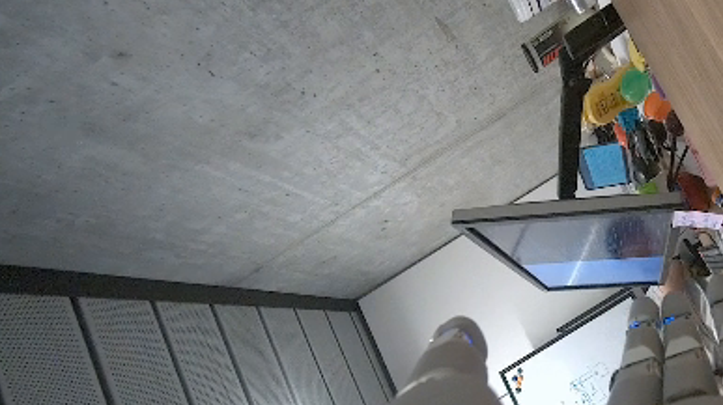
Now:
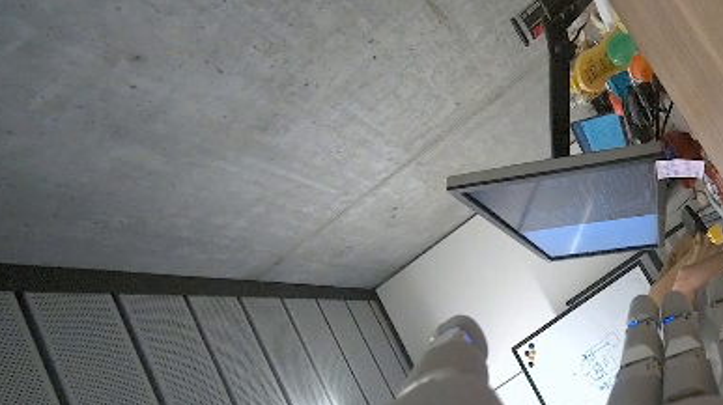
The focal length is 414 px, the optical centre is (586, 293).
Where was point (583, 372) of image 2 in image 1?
[571, 400]
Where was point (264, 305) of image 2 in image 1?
[237, 313]
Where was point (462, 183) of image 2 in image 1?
[469, 219]
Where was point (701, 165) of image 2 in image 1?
[720, 218]
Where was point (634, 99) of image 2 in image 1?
[641, 134]
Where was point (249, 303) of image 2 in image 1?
[221, 311]
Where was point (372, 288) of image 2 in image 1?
[354, 299]
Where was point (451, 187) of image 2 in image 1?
[457, 220]
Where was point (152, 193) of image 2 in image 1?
[125, 193]
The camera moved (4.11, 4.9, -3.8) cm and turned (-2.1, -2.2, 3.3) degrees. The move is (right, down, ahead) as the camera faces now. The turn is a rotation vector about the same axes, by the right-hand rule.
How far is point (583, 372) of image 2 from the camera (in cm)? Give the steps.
Match in image 1: (571, 400)
Lens distortion: small, but non-square pixels can throw off triangulation
Depth by eye ≈ 213.8 cm
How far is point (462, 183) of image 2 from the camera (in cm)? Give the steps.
Match in image 1: (469, 219)
Lens distortion: small, but non-square pixels can throw off triangulation
Depth by eye ≈ 70.4 cm
